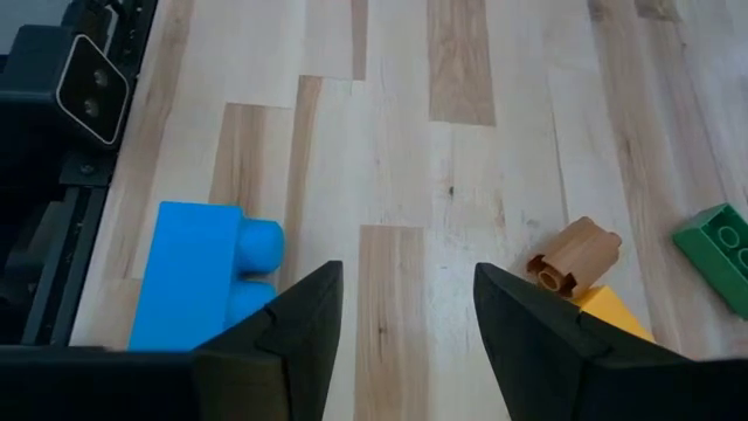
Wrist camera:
**Work out how much the end effector should move sideways and vertically to point at the yellow block at pixel (598, 303). (in millimetres) No need to be exact.**
105 millimetres right, 56 millimetres down

**How big is the sideways gap from the hand to the chunky blue plastic block at pixel (212, 244), and which way in millimetres? No need to be exact.**
87 millimetres left

**The chunky blue plastic block at pixel (212, 244): how far in front of the fingers, along the direction the hand points in millimetres? No need to be exact.**
65 millimetres

